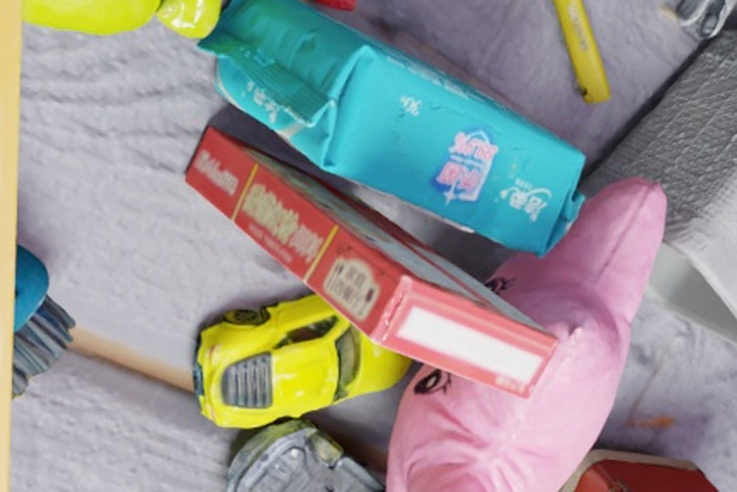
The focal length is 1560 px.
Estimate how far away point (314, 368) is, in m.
0.633
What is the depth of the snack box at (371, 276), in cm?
56.5
